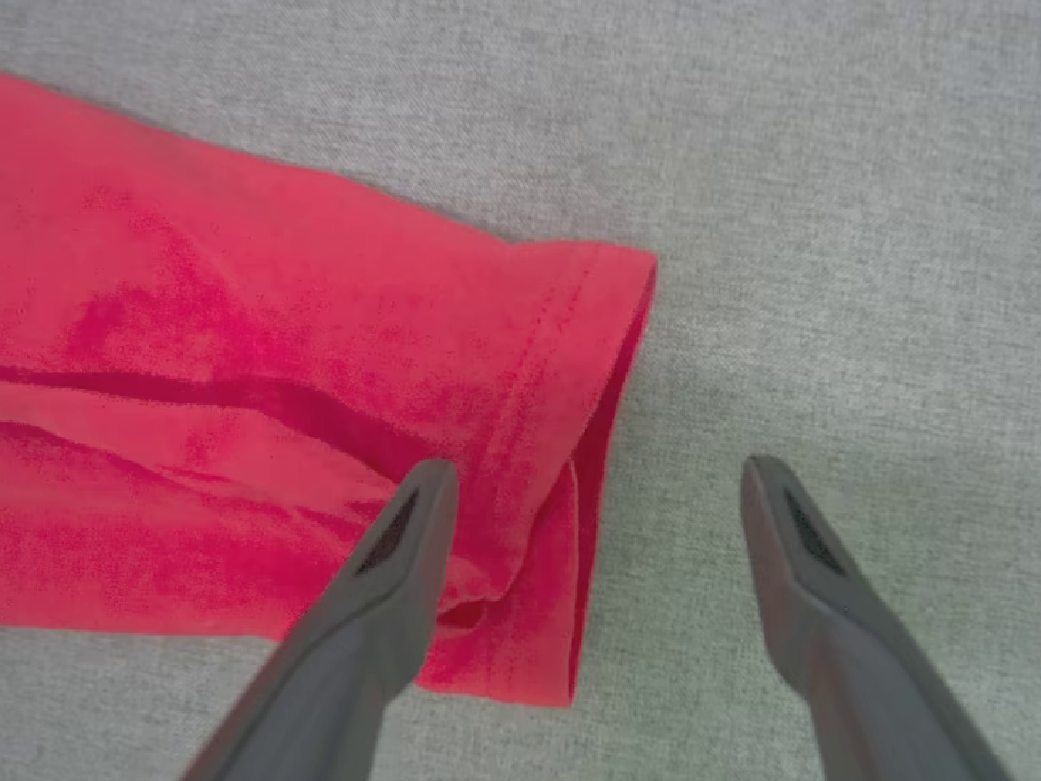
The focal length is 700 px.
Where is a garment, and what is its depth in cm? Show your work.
Location: (100, 330)
Endpoints: (69, 627), (166, 133)
Size in the image = √((166 - 69)² + (627 - 133)²) = 503 px
True size ≈ 11.5 cm
Distance from the camera = focal length × true size / size in the image = 700 × 11.5 / 503 = 16.0 cm
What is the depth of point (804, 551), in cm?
8.6
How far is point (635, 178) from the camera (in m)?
0.170
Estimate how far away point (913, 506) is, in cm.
15.7
